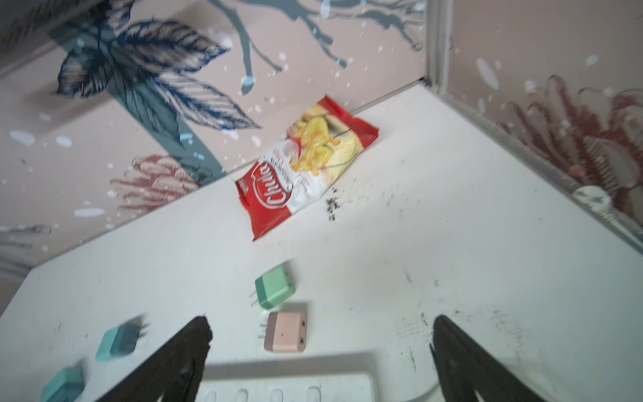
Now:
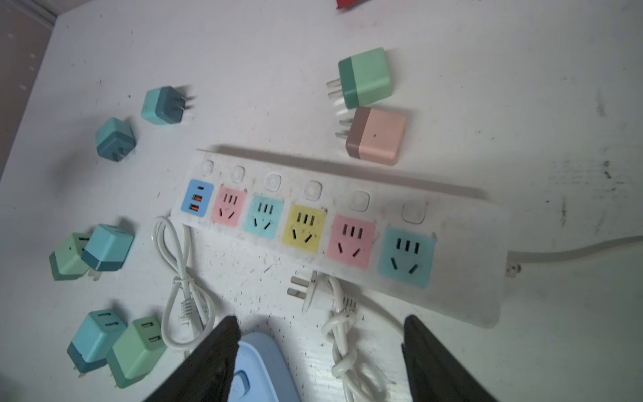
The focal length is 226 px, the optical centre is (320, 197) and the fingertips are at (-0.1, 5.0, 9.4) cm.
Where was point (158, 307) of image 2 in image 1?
out of view
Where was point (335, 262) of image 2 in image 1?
out of view
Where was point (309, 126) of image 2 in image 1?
[240, 332]
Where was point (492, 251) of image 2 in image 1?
out of view
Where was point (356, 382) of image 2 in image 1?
out of view
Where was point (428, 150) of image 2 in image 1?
[324, 331]
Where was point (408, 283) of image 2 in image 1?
out of view
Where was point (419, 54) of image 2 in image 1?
[308, 259]
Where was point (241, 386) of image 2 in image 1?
out of view
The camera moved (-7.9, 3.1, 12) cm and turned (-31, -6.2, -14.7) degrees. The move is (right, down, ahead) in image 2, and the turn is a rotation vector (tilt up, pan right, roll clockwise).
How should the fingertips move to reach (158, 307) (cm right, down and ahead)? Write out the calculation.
Match in image 1: out of view, so can't triangulate
Estimated depth ~ 26.2 cm
Right of the camera ~ -18.8 cm
Down from the camera ~ 12.0 cm
Offset = (right, down, depth) - fingertips = (-18.8, 12.0, 26.2) - (-0.1, 5.0, 9.4) = (-18.7, 7.0, 16.8) cm
Is that point where the fingertips would close? no
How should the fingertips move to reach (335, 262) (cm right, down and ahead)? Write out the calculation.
Match in image 1: out of view, so can't triangulate
Estimated depth ~ 18.4 cm
Right of the camera ~ 1.2 cm
Down from the camera ~ 5.0 cm
Offset = (right, down, depth) - fingertips = (1.2, 5.0, 18.4) - (-0.1, 5.0, 9.4) = (1.3, 0.0, 9.0) cm
Is that point where the fingertips would close? no
